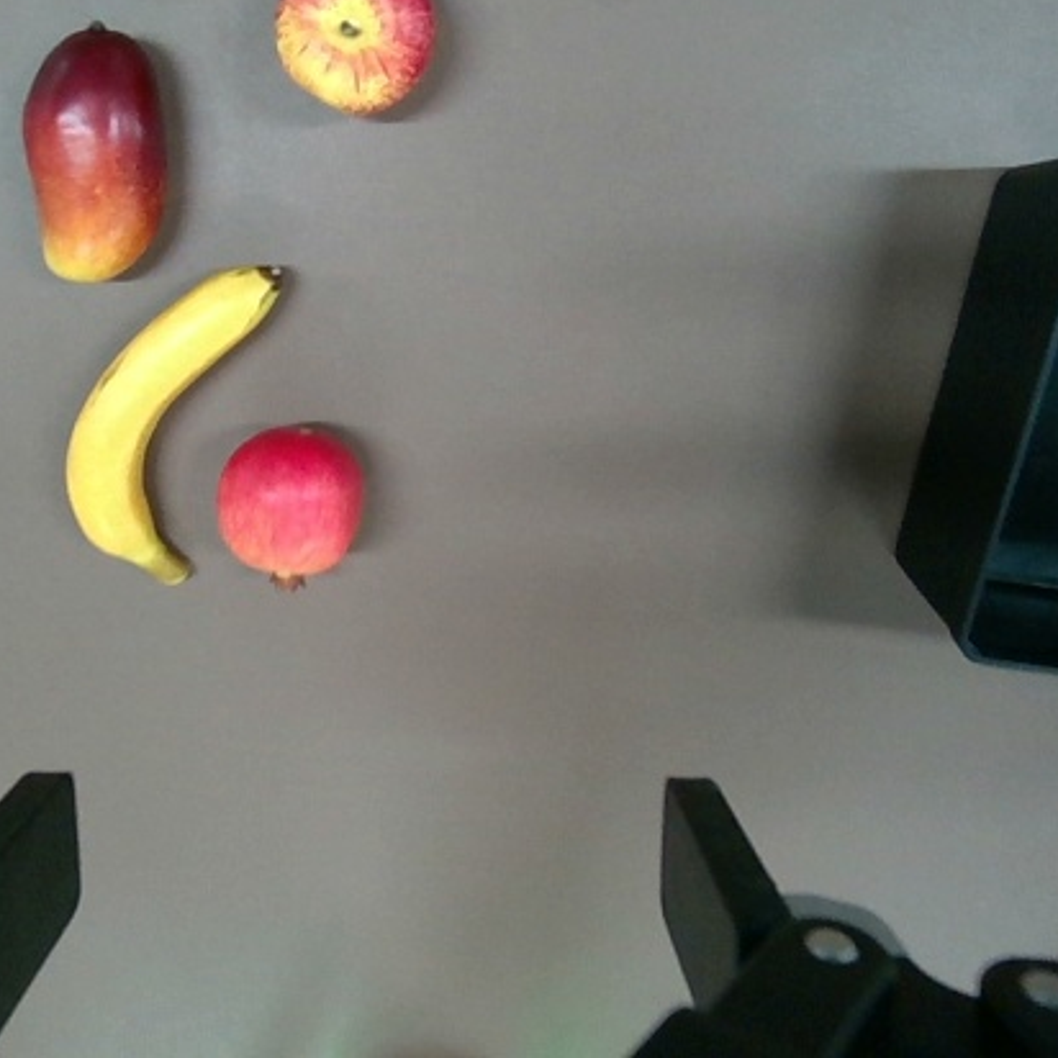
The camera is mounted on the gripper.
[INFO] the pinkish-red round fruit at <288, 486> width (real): 7.5 centimeters
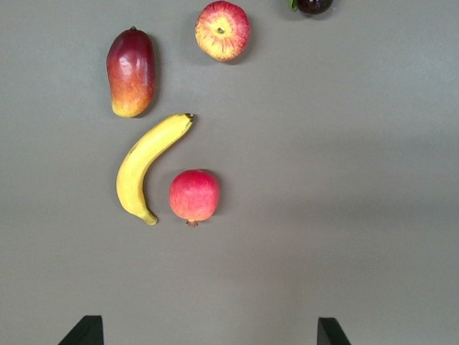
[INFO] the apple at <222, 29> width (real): 7.1 centimeters
